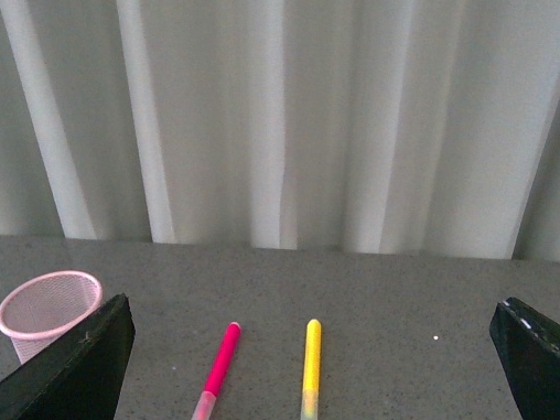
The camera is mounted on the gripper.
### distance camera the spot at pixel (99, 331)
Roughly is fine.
3 in

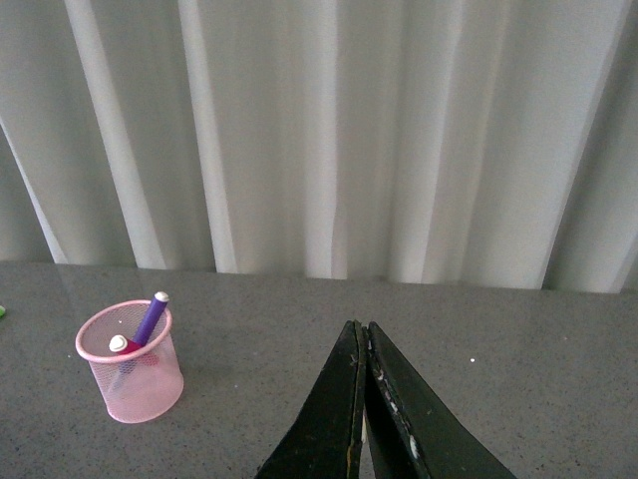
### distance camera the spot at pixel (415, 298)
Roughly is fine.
24 in

